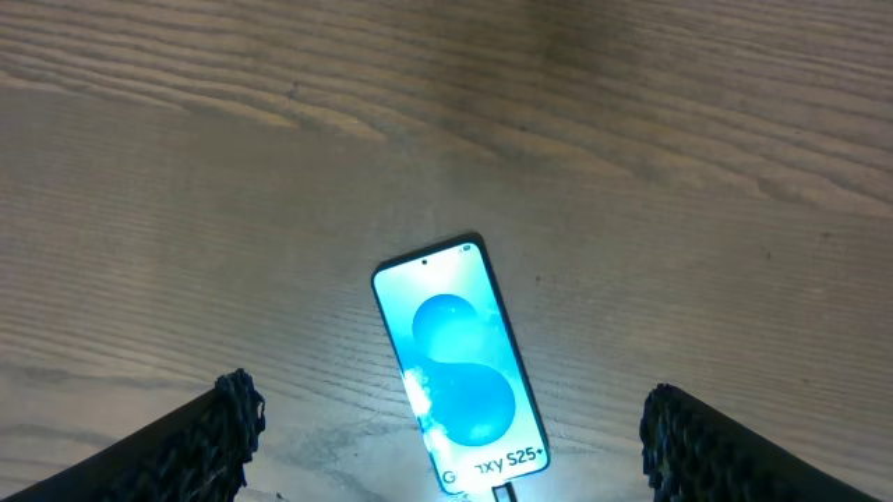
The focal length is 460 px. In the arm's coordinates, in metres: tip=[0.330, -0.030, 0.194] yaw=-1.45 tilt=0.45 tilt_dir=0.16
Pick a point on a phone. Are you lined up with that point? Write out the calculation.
Phone: at (441, 307)
Where the gripper would land: (455, 301)
Gap right in the picture ~ -0.009 m
Gap up in the picture ~ -0.004 m
Picture right, in the arm's axes = (cos(yaw), sin(yaw)) = (cos(-1.45), sin(-1.45)) = (0.121, -0.993)
Picture up, in the arm's axes = (-sin(yaw), cos(yaw)) = (0.993, 0.121)
Move = gap right * picture right + gap up * picture up = -0.009 * (0.121, -0.993) + (-0.004) * (0.993, 0.121) = (-0.005, 0.008) m
Goal = tip + move = (0.330, -0.030) + (-0.005, 0.008) = (0.325, -0.022) m
Length of the move = sqrt((-0.005)**2 + 0.008**2) = 0.009 m
Lined up (within 0.02 m)? 0.009 < 0.02, so yes
